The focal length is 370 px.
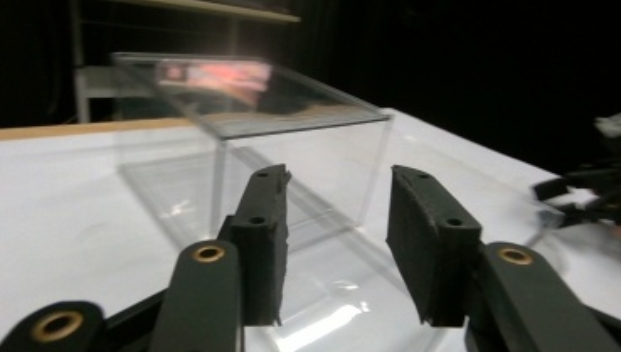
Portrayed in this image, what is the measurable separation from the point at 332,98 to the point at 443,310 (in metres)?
0.26

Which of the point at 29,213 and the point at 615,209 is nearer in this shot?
the point at 29,213

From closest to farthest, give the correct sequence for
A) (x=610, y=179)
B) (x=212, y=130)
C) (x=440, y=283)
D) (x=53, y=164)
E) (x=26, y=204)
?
(x=440, y=283) → (x=212, y=130) → (x=26, y=204) → (x=53, y=164) → (x=610, y=179)

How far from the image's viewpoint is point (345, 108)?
293 mm

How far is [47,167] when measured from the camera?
33.2 cm

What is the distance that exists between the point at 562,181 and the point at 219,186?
44.0 cm

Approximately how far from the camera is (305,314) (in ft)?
0.78

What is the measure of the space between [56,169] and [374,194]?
1.047ft

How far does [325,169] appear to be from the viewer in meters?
0.28

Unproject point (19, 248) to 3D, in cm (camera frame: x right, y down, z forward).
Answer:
(-19.6, 4.9, 23.8)

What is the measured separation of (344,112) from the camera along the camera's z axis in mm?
282

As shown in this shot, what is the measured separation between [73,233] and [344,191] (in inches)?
8.38

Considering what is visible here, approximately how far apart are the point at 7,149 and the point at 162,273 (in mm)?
239

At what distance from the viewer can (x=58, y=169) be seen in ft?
1.09

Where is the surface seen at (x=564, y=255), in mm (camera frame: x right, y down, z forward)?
(254, 79, 368)

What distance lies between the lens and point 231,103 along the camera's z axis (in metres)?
0.25

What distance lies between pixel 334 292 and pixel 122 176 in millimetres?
229

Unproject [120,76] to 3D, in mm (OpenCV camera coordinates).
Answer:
(-160, -83, 300)

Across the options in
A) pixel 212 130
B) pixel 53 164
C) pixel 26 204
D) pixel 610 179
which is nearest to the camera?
pixel 212 130

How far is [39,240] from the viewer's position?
0.25 meters

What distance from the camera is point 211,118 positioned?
0.21m

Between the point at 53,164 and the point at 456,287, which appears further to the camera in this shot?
the point at 53,164

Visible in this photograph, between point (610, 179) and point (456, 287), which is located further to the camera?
point (610, 179)
